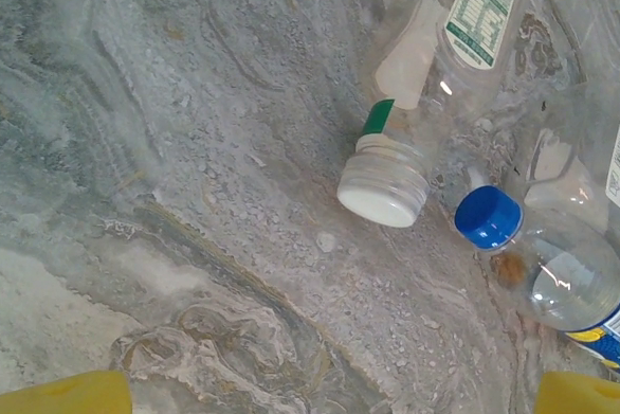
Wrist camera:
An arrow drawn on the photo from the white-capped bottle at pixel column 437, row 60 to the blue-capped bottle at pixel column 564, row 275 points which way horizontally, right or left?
right

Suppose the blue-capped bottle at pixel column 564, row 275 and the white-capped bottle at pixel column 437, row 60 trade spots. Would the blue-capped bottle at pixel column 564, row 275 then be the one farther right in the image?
no

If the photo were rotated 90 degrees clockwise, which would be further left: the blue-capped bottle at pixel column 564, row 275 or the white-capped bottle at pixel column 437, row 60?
the blue-capped bottle

